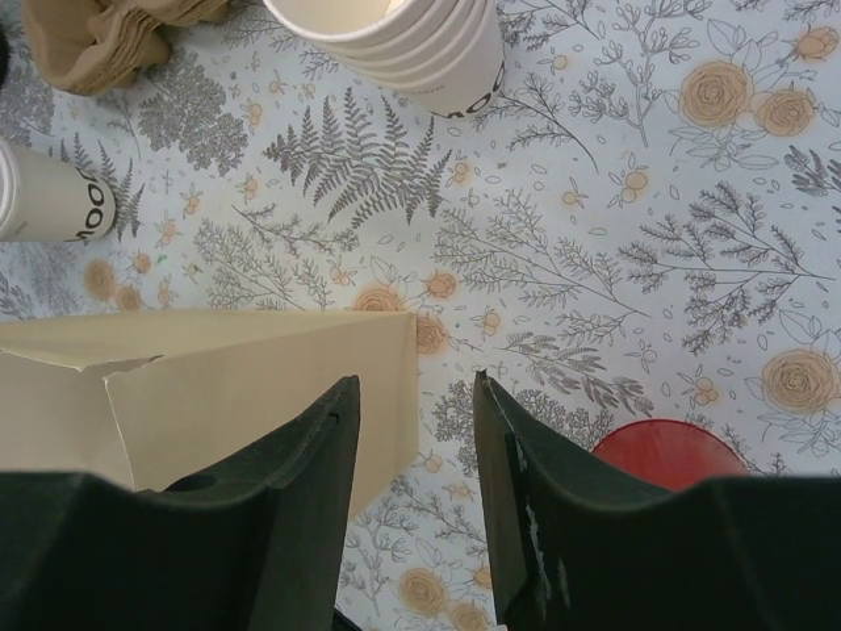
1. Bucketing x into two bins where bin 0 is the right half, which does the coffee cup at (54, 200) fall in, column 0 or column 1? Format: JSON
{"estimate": "column 1"}
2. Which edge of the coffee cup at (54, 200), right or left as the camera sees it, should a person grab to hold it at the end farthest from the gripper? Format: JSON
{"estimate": "left"}
